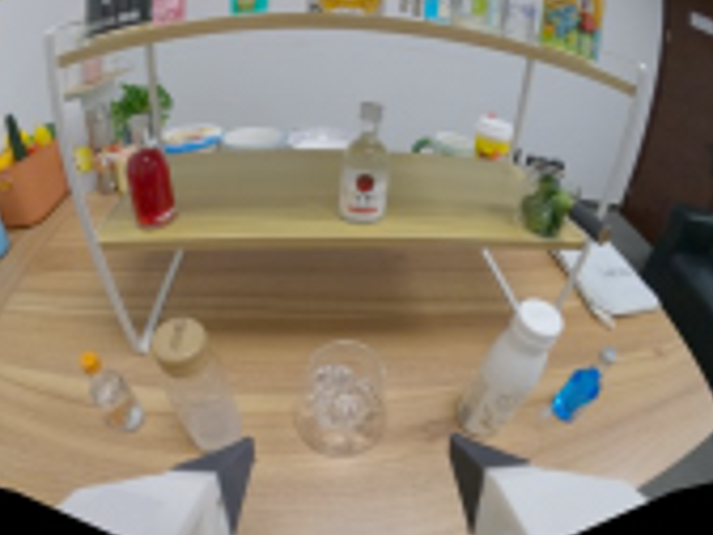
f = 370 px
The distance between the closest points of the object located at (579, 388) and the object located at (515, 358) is 84 millimetres.
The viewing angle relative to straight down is 52°.
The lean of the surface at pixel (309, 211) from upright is 89°.
